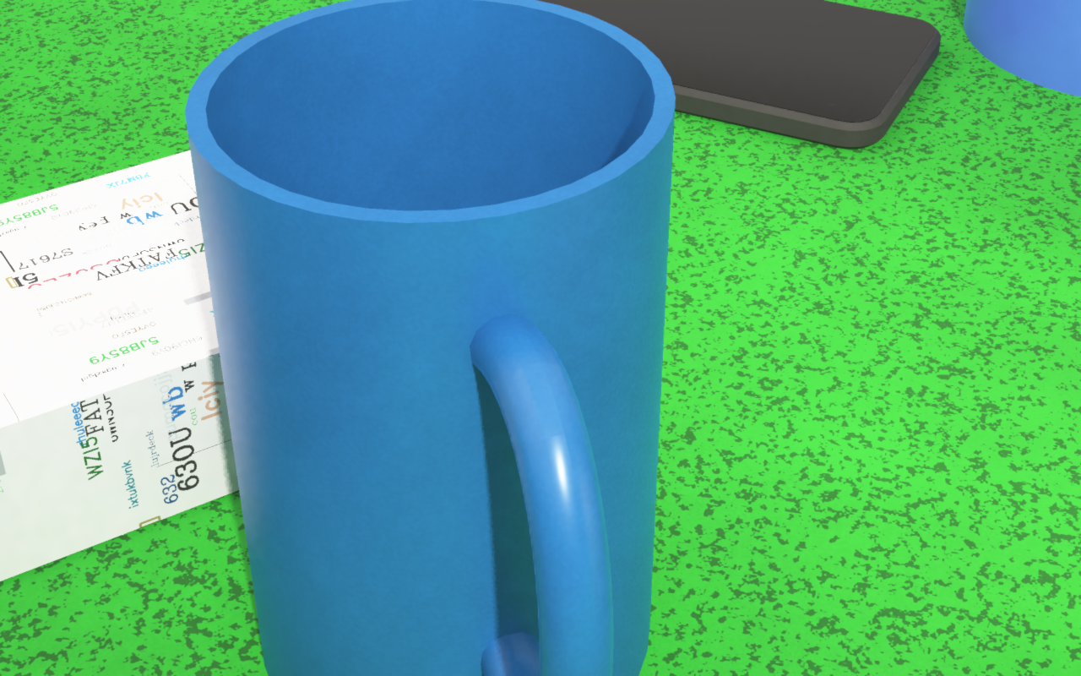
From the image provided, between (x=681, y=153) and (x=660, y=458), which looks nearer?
(x=660, y=458)

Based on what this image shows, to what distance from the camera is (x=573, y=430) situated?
215 mm

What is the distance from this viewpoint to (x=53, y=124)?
1.542ft

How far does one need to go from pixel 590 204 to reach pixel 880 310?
183 mm

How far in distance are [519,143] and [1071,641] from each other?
13.7 centimetres

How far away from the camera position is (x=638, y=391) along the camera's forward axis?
0.849 ft

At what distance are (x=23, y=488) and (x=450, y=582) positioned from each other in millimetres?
100

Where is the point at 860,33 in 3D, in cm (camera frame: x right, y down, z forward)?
(9.5, -9.0, 49.6)

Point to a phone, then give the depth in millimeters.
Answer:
(782, 62), 481 millimeters

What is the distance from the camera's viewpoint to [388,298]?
8.95 inches

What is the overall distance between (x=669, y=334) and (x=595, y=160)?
11.3 centimetres

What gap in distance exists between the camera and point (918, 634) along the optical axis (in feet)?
1.019

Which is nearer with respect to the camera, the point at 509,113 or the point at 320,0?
the point at 509,113

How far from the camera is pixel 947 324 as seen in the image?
1.281ft

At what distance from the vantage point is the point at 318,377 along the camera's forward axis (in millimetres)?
239

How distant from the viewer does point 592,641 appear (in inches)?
8.63

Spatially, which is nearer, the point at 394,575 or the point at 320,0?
the point at 394,575

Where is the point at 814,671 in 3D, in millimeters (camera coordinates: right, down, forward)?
(50, 60, 303)
